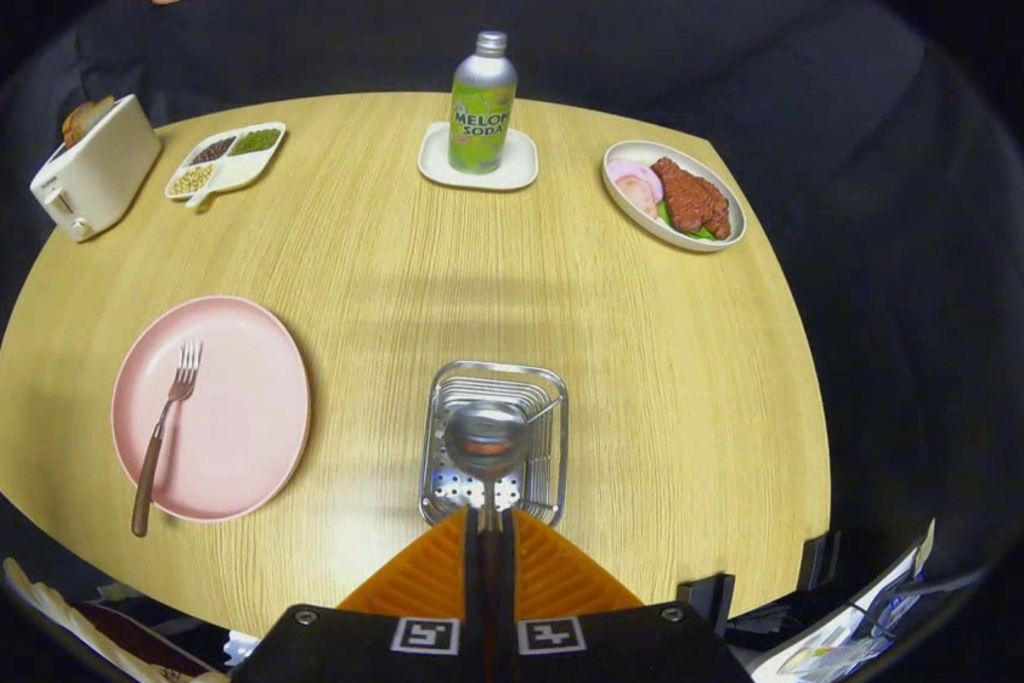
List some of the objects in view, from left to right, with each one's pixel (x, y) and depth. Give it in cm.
fork with brown handle: [186, 373]; 26.6 cm
pink plate: [230, 446]; 25.0 cm
white divided dish: [230, 173]; 35.5 cm
green melon soda bottle: [484, 89]; 27.8 cm
white divided dish: [518, 168]; 40.5 cm
cooked meat: [694, 203]; 38.6 cm

